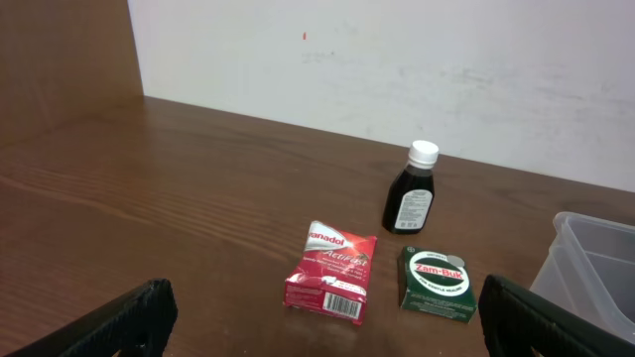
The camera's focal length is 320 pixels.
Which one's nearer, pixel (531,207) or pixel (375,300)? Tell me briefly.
Should be pixel (375,300).
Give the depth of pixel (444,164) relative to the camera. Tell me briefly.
Depth: 56.8 centimeters.
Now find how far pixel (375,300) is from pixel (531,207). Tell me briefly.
About 31.7 centimeters apart.
